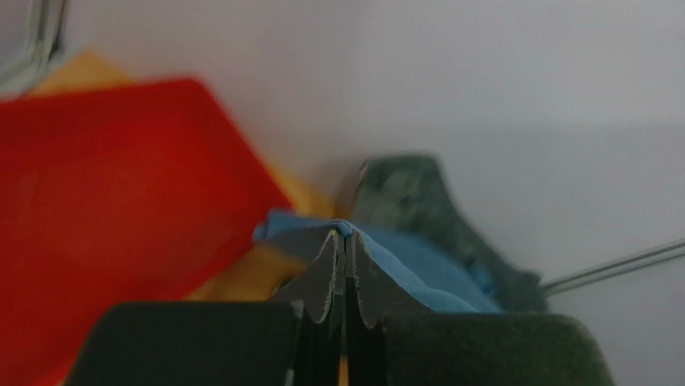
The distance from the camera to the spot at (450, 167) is 66.9 cm.
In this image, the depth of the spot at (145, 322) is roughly 3.2 cm.
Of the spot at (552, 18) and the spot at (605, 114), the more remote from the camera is the spot at (605, 114).
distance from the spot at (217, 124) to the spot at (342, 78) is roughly 22.7 cm
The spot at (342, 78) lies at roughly 55.7 cm from the camera.
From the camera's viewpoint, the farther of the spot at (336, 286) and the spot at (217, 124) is the spot at (217, 124).
